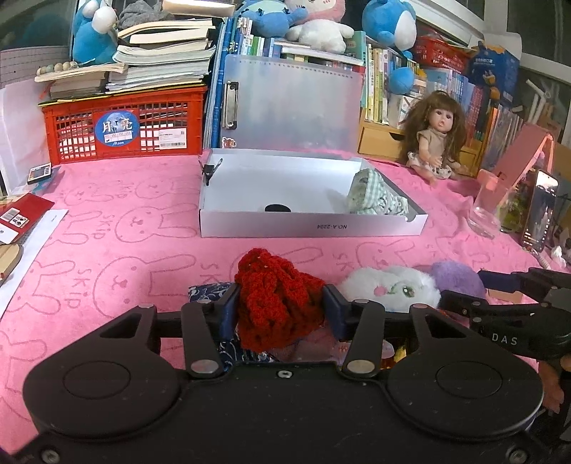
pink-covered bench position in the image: <143, 221>
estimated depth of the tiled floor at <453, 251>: Tiled floor not visible
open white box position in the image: <311, 228>
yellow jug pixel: Yellow jug not found
